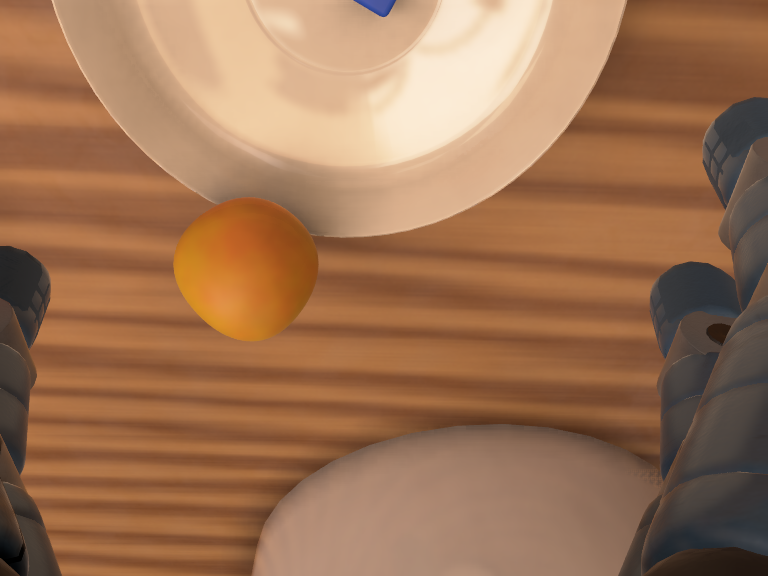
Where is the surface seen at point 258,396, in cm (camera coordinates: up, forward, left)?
(-10.6, 63.9, 12.2)

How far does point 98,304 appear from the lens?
56.9cm

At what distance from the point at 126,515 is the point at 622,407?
56.1cm

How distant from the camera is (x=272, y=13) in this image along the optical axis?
1.375 ft

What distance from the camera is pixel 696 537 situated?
5.0 centimetres

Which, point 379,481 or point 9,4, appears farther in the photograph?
point 379,481

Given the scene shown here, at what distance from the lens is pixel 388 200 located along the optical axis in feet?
1.521

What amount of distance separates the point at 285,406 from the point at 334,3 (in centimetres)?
38.3

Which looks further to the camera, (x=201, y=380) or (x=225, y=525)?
(x=225, y=525)

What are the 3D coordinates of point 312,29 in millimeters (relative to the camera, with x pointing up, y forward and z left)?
(167, 425, 46)

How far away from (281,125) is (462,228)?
0.165 m

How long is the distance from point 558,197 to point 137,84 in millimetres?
312

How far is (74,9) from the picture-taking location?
14.69 inches

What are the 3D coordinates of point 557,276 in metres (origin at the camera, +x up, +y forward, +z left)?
(0.010, 0.556, -0.147)

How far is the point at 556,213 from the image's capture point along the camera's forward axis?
51.9cm

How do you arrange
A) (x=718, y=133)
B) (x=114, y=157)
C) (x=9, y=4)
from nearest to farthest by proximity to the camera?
(x=718, y=133)
(x=9, y=4)
(x=114, y=157)

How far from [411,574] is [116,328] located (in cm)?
33.3

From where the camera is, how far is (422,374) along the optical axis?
2.047 ft

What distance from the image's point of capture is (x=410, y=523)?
58.9 cm

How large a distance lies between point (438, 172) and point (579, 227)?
14.0 centimetres

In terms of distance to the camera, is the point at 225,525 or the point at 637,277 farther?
the point at 225,525

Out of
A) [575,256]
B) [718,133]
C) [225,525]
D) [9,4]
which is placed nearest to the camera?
[718,133]

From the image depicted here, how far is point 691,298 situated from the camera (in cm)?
13.3
